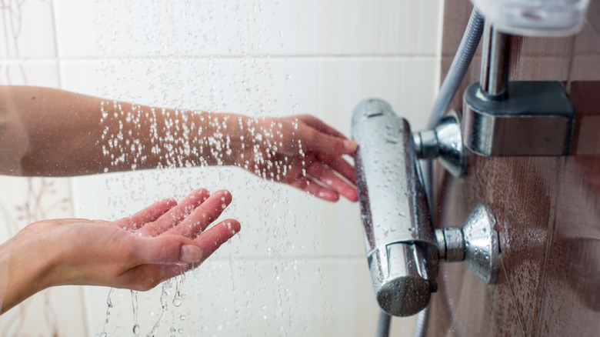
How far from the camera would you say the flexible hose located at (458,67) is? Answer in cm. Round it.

roughly 98 cm

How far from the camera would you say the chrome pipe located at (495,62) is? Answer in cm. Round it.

roughly 72 cm

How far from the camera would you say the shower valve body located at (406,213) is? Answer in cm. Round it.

roughly 94 cm

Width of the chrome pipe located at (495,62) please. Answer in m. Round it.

roughly 0.02 m

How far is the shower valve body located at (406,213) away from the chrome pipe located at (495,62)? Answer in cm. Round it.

roughly 26 cm

